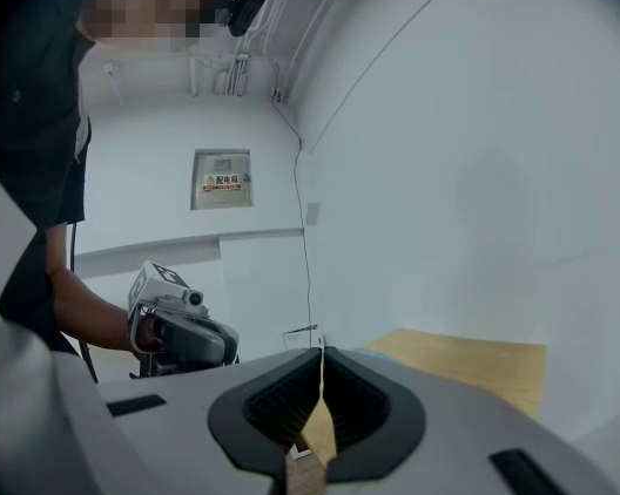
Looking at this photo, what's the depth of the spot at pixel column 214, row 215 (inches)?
48.1 in
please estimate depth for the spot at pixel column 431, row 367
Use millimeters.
367 mm
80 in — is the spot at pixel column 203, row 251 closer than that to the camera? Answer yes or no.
yes
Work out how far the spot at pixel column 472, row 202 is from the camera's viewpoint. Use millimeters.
437 mm
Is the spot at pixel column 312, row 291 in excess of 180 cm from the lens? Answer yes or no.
no
